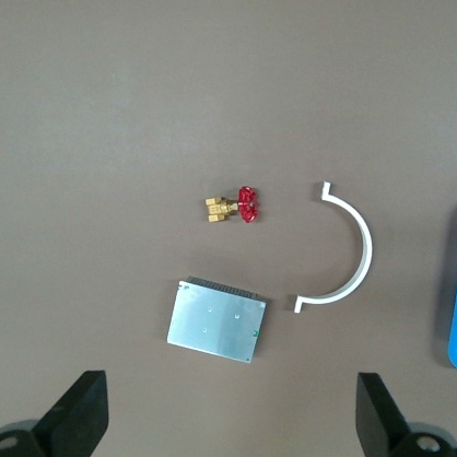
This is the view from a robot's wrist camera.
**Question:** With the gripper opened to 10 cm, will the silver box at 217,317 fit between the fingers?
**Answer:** Nope.

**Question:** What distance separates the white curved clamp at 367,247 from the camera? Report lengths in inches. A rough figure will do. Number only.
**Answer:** 24

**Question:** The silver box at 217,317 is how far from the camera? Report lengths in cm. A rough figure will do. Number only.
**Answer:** 62

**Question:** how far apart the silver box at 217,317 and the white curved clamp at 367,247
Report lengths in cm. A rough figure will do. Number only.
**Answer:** 24

